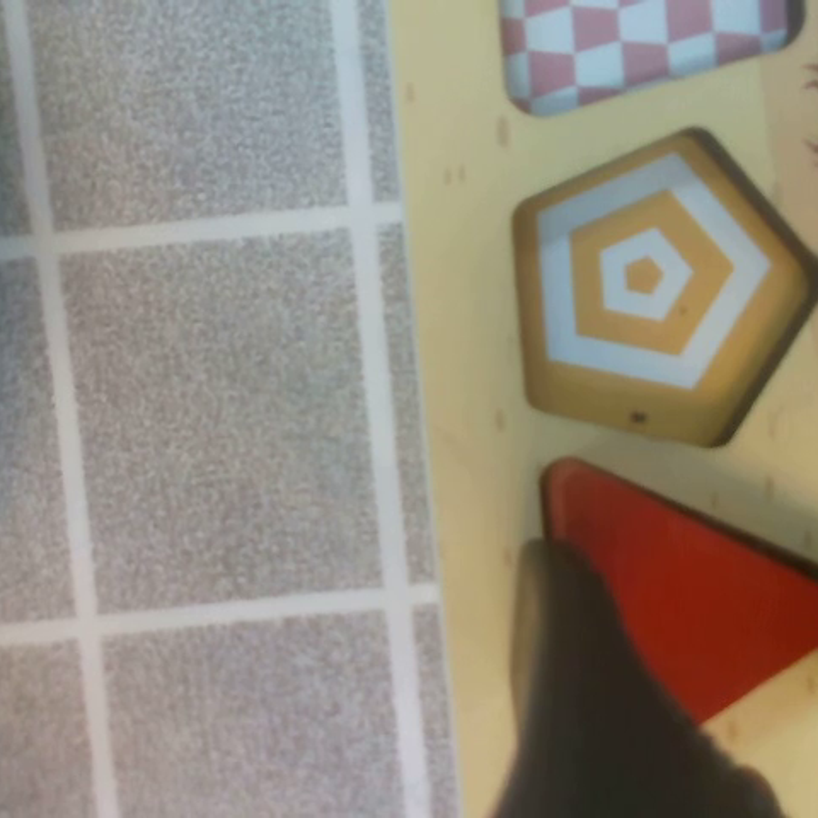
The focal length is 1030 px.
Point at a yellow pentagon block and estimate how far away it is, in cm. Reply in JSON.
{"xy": [668, 288], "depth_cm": 12.8}
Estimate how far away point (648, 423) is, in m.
0.128
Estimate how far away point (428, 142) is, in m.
0.125
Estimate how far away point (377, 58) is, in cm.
12.8
